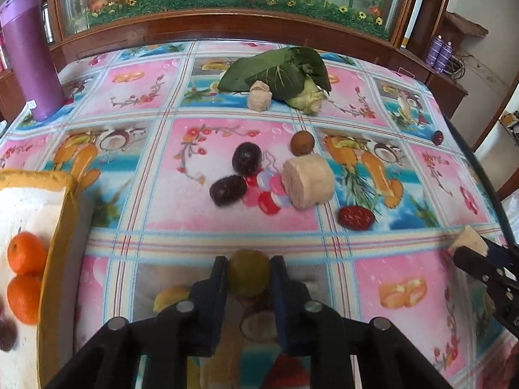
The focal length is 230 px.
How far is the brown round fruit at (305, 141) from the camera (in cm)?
19.5
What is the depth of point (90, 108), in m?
0.23
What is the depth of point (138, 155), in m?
0.18
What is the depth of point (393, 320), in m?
0.12
